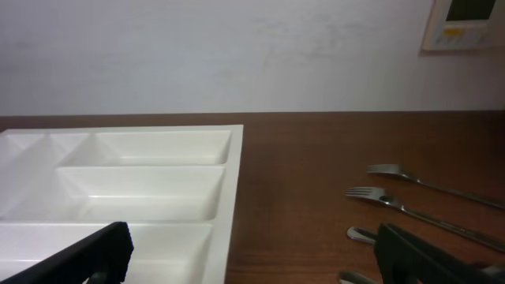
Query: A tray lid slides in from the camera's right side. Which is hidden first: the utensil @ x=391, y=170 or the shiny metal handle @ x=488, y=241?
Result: the shiny metal handle
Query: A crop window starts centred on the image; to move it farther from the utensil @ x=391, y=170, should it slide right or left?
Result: left
